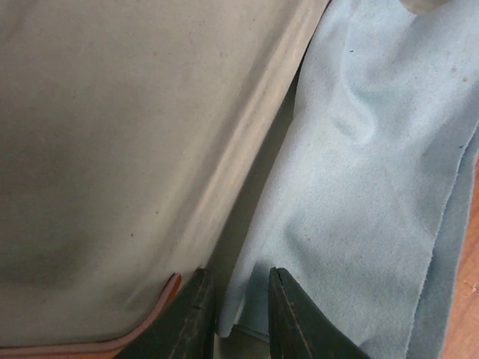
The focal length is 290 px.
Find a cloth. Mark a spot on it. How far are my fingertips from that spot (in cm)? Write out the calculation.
Where the fingertips would meet: pixel (241, 287), depth ≈ 9.5 cm
Cloth: pixel (353, 215), depth ≈ 9.6 cm
Ahead = object depth - fingertip depth = 9.6 - 9.5 = 0.1 cm
Right of the fingertips ≈ 3.7 cm
Down from the fingertips ≈ -2.3 cm
Straight-line distance = √(ahead² + right² + down²) = √(0.1² + 3.7² + (-2.3)²) = 4.4 cm
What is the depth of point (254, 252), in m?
0.086
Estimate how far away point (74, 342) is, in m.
0.084
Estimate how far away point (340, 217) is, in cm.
9.6
